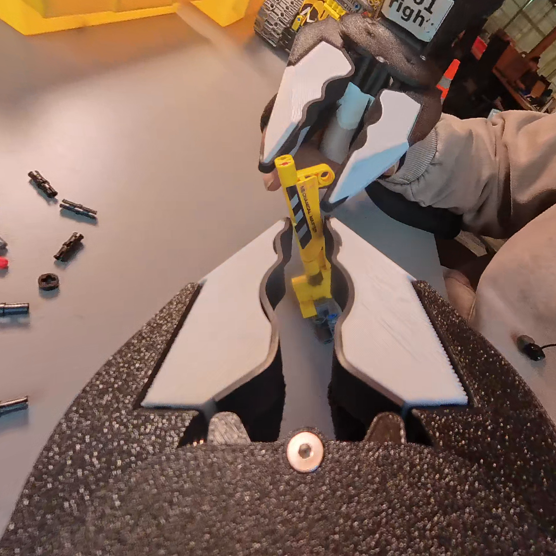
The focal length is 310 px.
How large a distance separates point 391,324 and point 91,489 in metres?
0.067

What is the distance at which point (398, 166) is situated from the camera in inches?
12.13

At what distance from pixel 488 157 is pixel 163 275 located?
1.173 ft

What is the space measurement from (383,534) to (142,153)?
0.788 ft

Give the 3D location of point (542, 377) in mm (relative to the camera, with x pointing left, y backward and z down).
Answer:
(-192, -209, 72)

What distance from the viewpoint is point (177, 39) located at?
31.6 centimetres

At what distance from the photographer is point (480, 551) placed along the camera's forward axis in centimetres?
4.2

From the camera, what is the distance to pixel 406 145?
0.500ft

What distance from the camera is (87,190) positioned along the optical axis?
0.626 feet

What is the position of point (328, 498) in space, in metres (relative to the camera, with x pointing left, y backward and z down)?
(-0.008, -0.049, 0.033)

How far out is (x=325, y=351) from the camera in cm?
21.3

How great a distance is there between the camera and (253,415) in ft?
0.249

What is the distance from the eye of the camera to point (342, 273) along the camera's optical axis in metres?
0.100

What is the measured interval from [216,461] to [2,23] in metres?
0.313

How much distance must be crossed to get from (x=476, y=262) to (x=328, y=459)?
0.406m

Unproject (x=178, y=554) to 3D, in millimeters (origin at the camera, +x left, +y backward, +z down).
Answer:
(12, -46, 36)

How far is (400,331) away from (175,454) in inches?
2.16

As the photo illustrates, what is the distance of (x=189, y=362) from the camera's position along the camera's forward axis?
7.6 centimetres
